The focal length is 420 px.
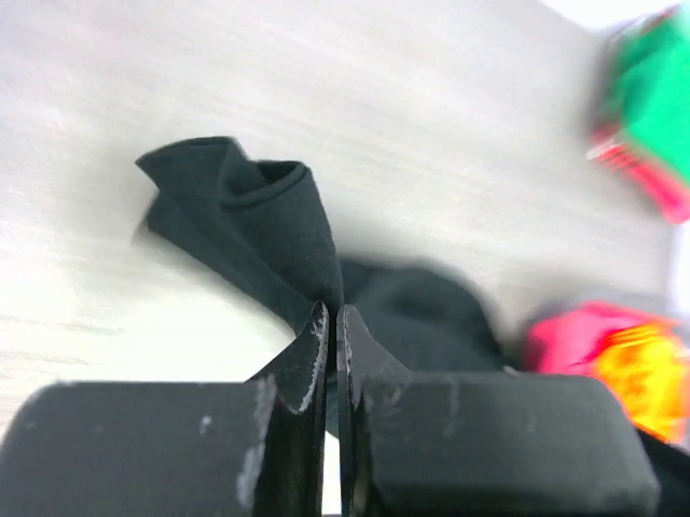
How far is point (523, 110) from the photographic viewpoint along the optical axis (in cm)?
58.9

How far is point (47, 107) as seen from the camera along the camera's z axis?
359 millimetres

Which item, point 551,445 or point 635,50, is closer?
point 551,445

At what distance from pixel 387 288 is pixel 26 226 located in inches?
13.45

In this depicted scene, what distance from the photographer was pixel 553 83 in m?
0.614

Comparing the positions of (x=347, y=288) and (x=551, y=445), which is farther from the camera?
(x=347, y=288)

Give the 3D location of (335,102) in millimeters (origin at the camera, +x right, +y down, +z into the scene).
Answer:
(-11, -176, 470)

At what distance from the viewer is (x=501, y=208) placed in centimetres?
56.7

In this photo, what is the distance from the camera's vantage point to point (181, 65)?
1.329 feet

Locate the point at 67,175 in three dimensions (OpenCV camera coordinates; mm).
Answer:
(-242, -75, 364)

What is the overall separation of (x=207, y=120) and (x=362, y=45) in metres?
0.204

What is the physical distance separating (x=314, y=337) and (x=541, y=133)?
0.606 m

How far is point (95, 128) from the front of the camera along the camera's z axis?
0.374 metres

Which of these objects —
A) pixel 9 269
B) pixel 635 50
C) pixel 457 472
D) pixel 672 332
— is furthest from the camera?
pixel 672 332

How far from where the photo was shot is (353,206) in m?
0.476

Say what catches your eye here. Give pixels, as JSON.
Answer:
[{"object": "black cloth", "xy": [264, 232]}]

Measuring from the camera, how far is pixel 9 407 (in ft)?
1.129

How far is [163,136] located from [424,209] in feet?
0.976
